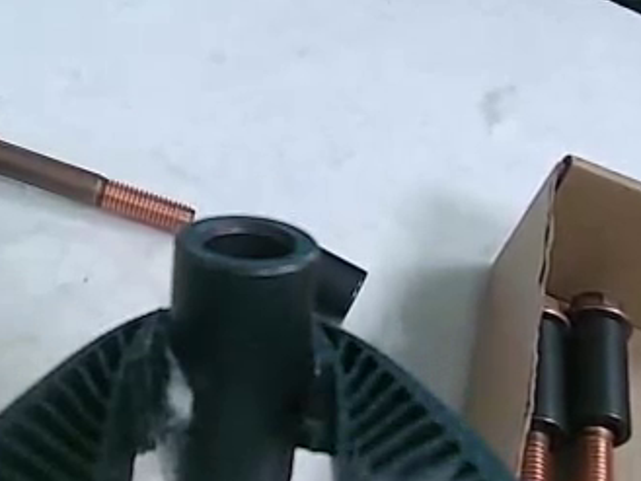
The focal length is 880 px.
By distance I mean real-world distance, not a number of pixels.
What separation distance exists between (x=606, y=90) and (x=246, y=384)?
29.8 cm

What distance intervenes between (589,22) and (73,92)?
0.808ft

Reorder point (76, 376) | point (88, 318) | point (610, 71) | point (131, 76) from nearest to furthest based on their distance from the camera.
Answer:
point (76, 376), point (88, 318), point (131, 76), point (610, 71)

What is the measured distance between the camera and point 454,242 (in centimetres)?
29.3

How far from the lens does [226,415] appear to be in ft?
0.412

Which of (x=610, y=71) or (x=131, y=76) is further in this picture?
(x=610, y=71)

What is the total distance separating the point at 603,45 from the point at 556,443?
0.719 ft

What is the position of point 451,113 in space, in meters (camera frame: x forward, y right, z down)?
(0.337, 0.050, -0.048)

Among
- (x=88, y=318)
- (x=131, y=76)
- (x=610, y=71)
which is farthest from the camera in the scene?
(x=610, y=71)

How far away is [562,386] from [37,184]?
0.161 meters

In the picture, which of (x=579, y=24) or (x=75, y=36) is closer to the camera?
(x=75, y=36)

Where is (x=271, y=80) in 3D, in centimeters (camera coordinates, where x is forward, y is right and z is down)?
(32.0, -1.8, -5.9)

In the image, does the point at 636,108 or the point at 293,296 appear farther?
the point at 636,108

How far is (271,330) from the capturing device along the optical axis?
12.2cm

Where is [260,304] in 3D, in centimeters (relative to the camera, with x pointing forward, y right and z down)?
(11.9, -0.8, 0.9)

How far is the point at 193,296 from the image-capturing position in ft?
0.398

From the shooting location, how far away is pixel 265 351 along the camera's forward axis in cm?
12.2

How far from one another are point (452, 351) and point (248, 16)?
0.159m

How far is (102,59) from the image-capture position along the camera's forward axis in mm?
303

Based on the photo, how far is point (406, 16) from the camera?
372 mm

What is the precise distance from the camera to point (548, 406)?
0.804ft

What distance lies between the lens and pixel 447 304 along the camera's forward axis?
0.905ft

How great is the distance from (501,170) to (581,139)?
4.7 centimetres
